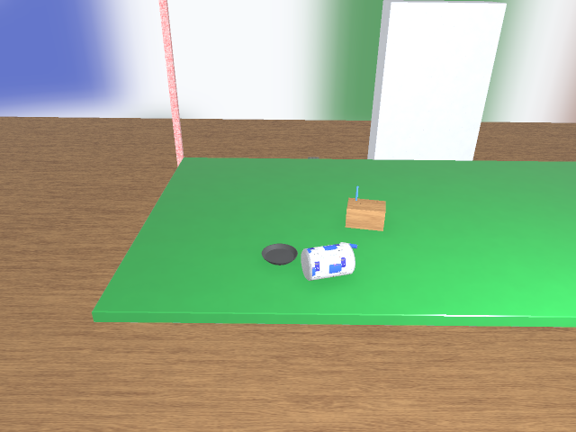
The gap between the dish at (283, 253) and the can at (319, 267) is 3.1 centimetres.
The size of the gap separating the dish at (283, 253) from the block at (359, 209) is 19.5 centimetres.
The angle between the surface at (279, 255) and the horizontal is 0 degrees.
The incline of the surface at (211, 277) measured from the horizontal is 0 degrees.
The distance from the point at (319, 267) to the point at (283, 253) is 15.8 centimetres.
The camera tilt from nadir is 62 degrees.
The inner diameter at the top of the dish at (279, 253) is 8.7 centimetres.
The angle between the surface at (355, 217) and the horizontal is 90 degrees.
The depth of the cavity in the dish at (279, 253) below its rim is 1.0 centimetres.
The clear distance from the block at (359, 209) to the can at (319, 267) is 18.1 centimetres.
